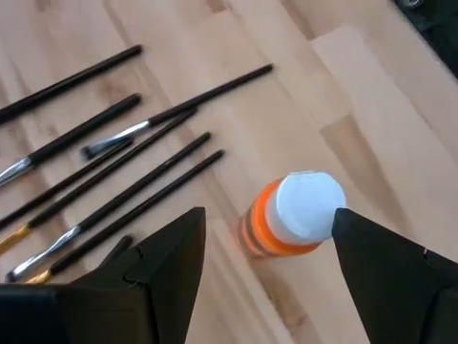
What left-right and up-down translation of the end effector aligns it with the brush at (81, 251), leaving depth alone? For a straight-on approach to the brush at (81, 251), shift the end effector 10.9 centimeters left and 5.3 centimeters down.
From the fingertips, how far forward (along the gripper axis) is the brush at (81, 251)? The axial distance from the jaws to the brush at (81, 251) is 6.3 centimeters.
